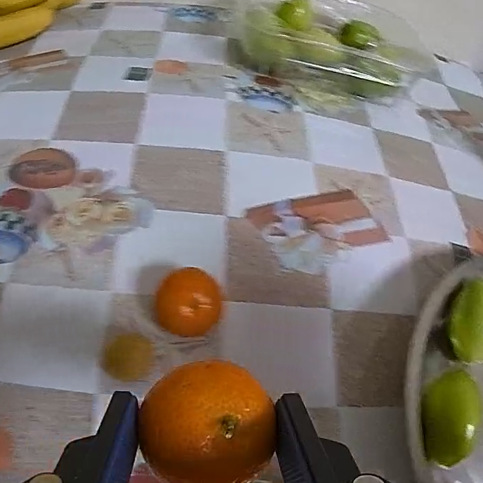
- In a mirror-image copy of the picture, is the orange near (207,417) farther left than the green fruit near (448,401)?
- no
- Pulled directly away from the camera, would the orange near (207,417) lead the way ahead of the green fruit near (448,401)?
- no
- Suppose the lens is sharp at the distance of the orange near (207,417). Is the green fruit near (448,401) blurry from being in front of the focus or behind the focus?
- behind the focus
